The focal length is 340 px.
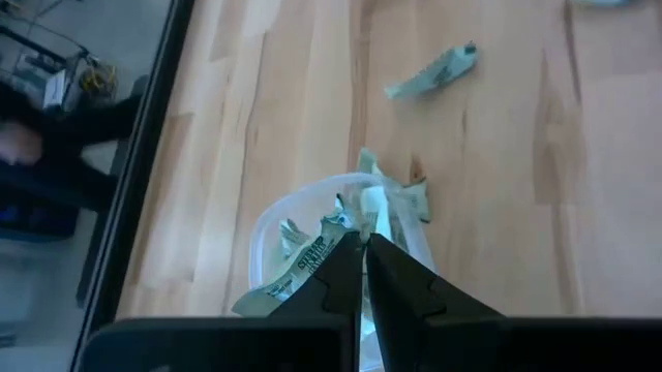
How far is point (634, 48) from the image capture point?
160 millimetres

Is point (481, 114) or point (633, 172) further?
point (481, 114)

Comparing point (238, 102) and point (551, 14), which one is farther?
point (238, 102)

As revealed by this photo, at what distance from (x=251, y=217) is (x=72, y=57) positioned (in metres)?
3.29

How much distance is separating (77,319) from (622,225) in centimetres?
241.7

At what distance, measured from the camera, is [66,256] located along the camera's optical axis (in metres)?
2.10

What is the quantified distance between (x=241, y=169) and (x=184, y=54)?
0.19 m

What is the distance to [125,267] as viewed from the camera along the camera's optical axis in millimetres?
314

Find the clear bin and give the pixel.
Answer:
(309, 211)

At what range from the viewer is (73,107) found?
2568 millimetres

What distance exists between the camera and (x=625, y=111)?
155mm

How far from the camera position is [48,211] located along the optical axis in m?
2.04

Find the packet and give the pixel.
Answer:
[300,271]

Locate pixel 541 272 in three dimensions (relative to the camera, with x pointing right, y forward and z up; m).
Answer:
(0.096, 0.154, -0.039)

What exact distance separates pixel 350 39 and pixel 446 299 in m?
0.23

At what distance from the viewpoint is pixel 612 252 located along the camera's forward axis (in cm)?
14.3

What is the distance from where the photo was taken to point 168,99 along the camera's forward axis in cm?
35.9

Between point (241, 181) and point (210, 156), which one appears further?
point (210, 156)

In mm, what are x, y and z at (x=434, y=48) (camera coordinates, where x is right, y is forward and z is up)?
(65, 215, 91)
